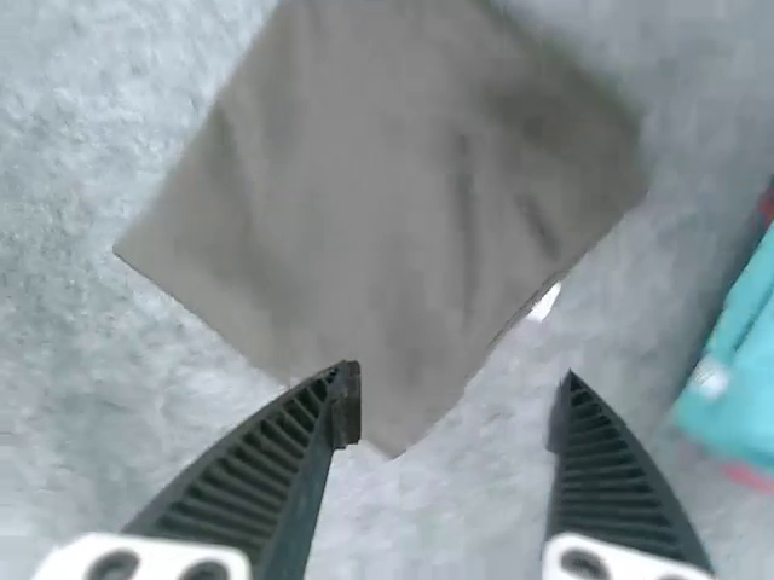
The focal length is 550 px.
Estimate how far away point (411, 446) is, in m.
0.264
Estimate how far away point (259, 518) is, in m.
0.086
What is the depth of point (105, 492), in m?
0.295
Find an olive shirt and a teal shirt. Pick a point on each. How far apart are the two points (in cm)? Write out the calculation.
Olive shirt: pixel (387, 206), depth ≈ 23.7 cm
Teal shirt: pixel (739, 352), depth ≈ 20.8 cm
Gap across the image ≈ 14.5 cm
Depth gap = 23.7 − 20.8 = 2.9 cm
Total distance = √(gap across the image² + depth gap²) = √(14.5² + 2.9²) = 14.8 cm
